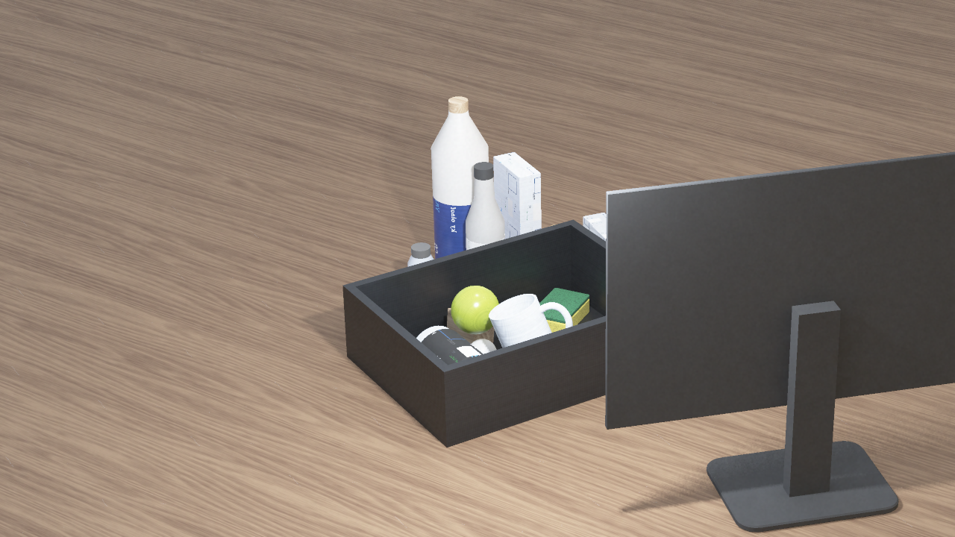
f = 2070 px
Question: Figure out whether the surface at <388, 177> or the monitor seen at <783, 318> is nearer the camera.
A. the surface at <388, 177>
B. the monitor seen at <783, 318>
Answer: B. the monitor seen at <783, 318>

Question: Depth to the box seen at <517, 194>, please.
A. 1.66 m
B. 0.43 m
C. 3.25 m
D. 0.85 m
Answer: C. 3.25 m

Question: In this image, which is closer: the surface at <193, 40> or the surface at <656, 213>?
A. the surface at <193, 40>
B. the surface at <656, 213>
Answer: B. the surface at <656, 213>

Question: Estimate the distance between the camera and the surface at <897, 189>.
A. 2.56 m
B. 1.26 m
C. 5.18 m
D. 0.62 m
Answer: A. 2.56 m

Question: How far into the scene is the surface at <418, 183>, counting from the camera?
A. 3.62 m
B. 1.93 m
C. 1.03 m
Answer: A. 3.62 m

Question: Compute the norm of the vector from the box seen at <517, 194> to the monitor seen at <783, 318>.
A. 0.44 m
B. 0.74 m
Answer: B. 0.74 m

